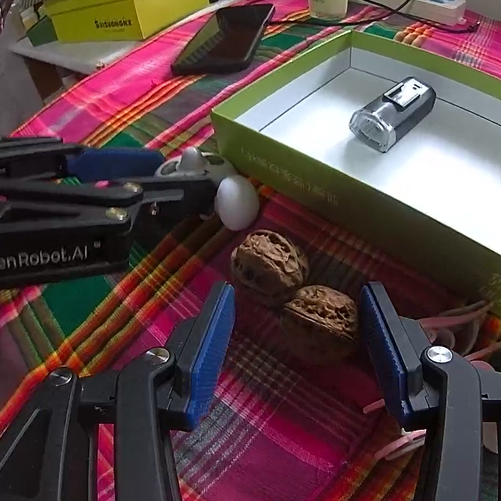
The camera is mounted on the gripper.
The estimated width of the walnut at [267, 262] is 0.028 meters.
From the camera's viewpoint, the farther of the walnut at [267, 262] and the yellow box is the yellow box.
